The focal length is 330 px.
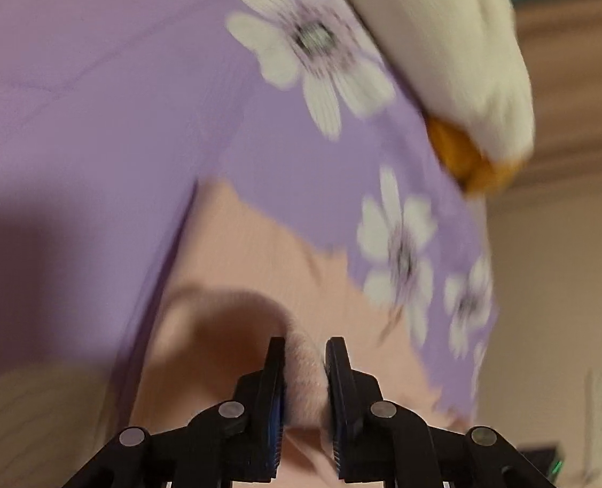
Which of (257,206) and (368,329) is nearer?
(257,206)

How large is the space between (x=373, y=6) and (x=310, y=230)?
28.7 centimetres

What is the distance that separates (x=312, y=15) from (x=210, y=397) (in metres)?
0.374

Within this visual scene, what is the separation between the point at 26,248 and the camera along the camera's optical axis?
0.097 metres

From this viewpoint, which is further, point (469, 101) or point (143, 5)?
point (469, 101)

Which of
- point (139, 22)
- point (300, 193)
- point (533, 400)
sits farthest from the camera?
point (533, 400)

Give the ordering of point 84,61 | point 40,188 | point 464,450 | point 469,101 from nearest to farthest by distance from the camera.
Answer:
point 464,450 → point 40,188 → point 84,61 → point 469,101

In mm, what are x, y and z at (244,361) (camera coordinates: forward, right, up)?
(154, -28, -58)

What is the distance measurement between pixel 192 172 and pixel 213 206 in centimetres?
2.7

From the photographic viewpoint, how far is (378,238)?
36.5 centimetres

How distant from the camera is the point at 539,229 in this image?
1.210 m

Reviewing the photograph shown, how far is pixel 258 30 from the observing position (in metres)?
0.257

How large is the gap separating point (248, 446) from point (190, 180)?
0.476ft

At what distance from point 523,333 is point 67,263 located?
1359mm

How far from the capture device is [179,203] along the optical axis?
0.167 meters

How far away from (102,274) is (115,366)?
40 mm

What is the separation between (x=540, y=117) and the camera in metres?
0.999

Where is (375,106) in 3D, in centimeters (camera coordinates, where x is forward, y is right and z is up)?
(37.5, 9.1, 17.0)

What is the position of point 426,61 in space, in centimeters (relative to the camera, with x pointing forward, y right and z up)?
(33.7, 15.0, 22.6)

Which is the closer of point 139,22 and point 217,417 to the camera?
point 217,417

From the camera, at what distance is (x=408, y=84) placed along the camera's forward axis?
39.4cm

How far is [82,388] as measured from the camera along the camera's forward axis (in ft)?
0.337

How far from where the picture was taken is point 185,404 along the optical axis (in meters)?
0.127
